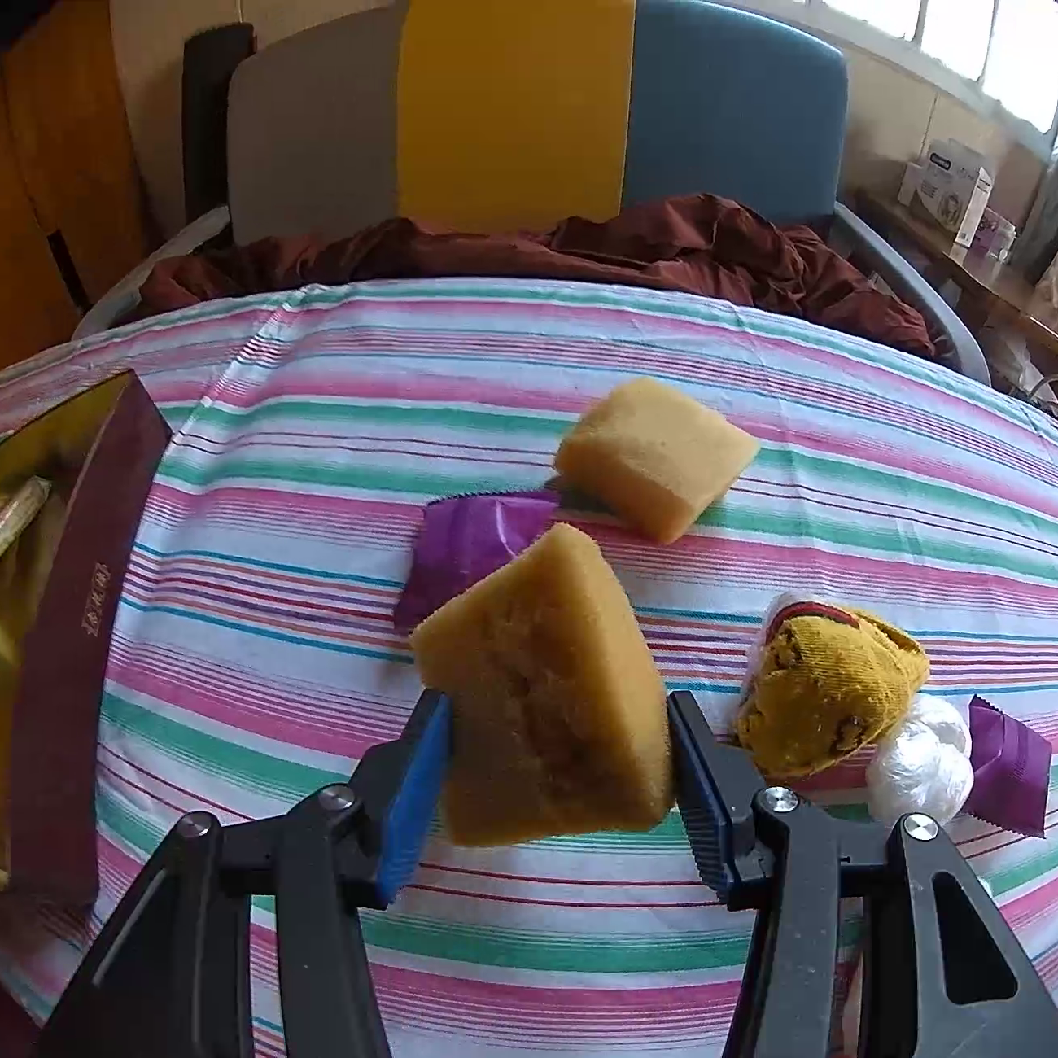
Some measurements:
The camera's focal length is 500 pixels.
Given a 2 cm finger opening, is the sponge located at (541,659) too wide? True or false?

true

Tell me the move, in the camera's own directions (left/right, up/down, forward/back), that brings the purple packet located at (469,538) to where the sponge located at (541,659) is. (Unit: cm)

right: 2.5 cm, down: 3.0 cm, back: 5.6 cm

